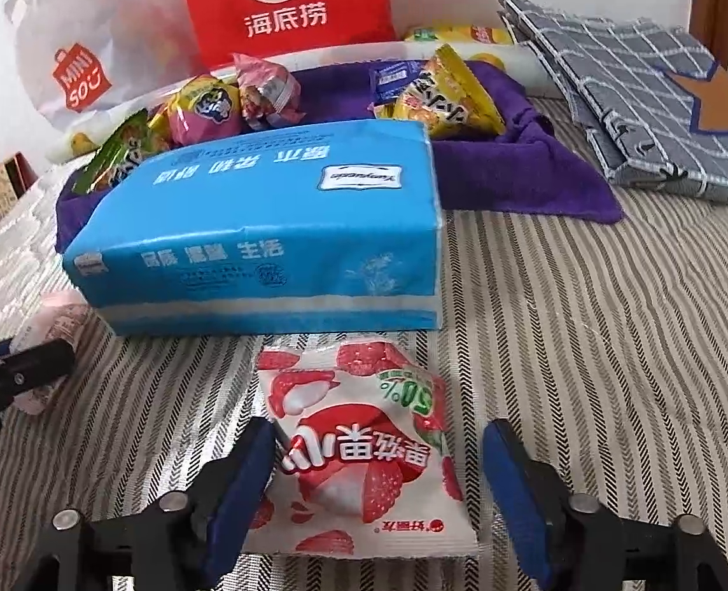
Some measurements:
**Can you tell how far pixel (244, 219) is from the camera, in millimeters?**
122 mm

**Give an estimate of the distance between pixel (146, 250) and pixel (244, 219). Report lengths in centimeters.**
4 cm

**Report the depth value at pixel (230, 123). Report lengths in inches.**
11 in

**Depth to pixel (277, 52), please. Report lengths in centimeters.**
38 cm

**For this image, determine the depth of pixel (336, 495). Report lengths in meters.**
0.09 m

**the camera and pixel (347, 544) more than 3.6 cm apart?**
yep

